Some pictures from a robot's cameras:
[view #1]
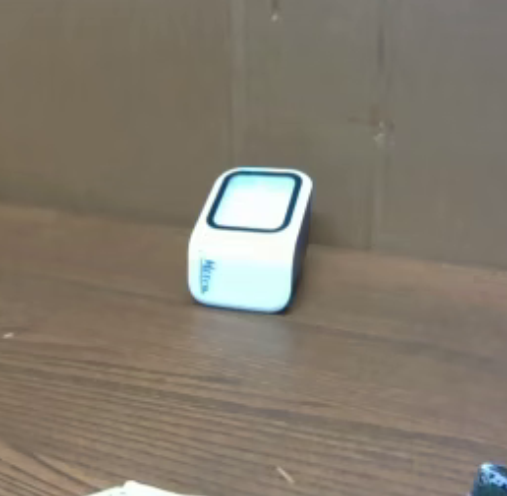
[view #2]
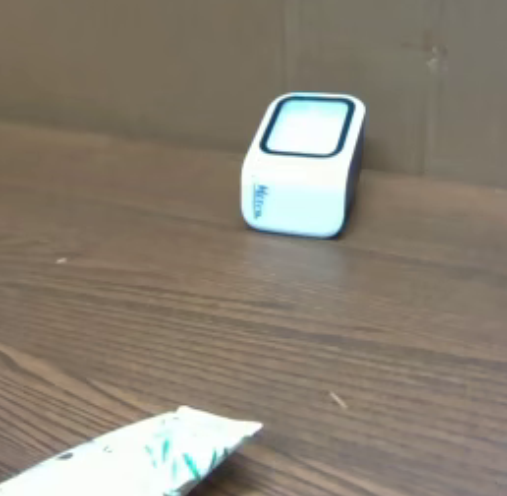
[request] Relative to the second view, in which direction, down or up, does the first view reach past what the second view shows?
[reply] up
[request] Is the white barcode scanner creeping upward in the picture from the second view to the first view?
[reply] no
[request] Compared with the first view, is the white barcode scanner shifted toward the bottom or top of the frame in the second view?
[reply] top
